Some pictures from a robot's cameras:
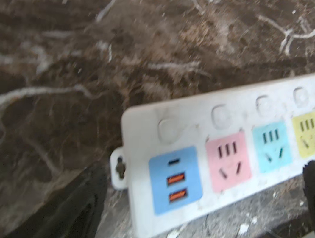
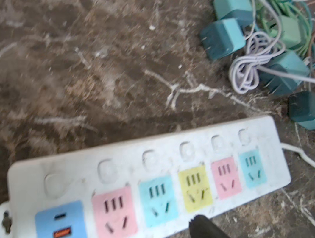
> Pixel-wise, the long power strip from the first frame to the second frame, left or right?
Left
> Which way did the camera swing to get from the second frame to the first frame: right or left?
Left
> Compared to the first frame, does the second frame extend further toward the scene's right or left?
Right
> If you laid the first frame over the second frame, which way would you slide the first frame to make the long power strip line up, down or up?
Down
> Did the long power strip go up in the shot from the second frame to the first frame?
Yes
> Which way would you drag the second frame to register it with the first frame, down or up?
Up
